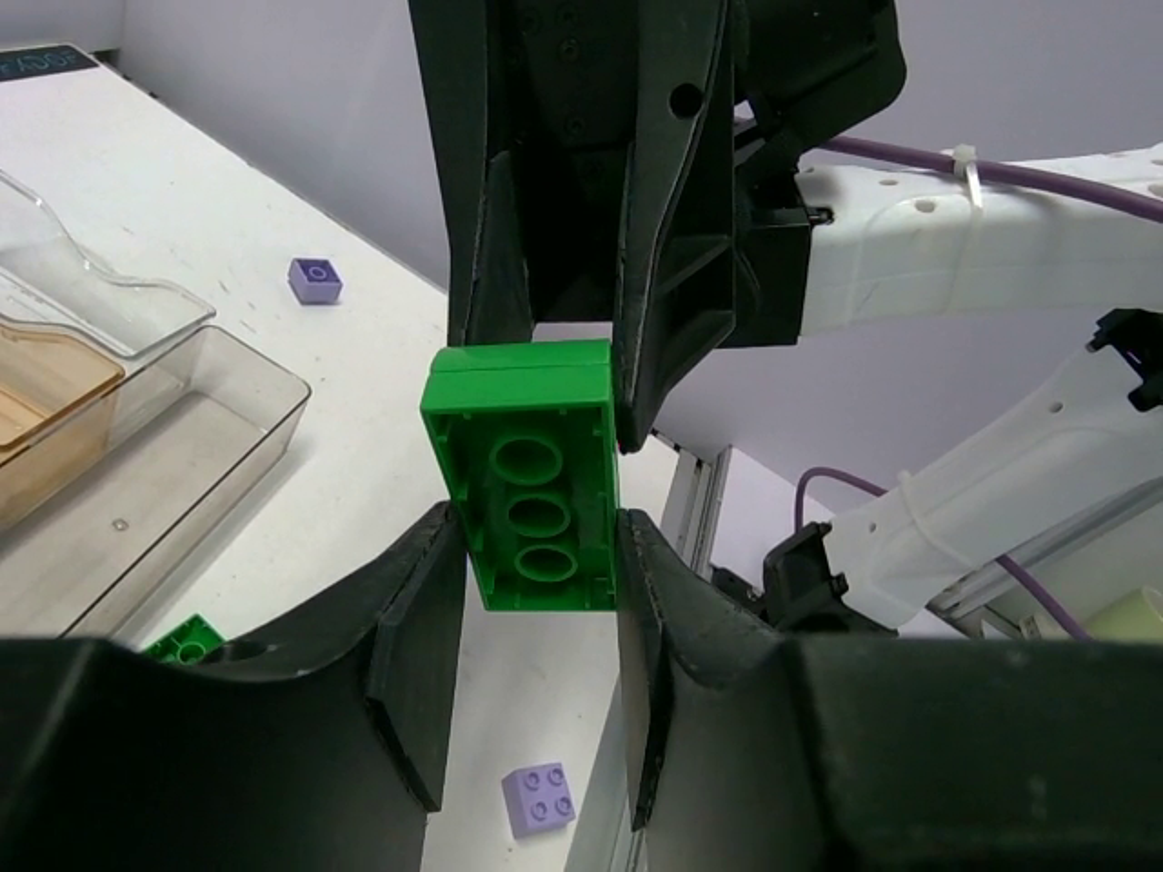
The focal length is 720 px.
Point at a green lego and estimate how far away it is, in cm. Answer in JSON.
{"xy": [518, 416], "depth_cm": 12.6}
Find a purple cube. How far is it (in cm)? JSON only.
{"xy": [538, 803], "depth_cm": 40.3}
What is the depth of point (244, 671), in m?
0.062
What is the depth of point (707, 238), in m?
0.192
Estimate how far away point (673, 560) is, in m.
0.110
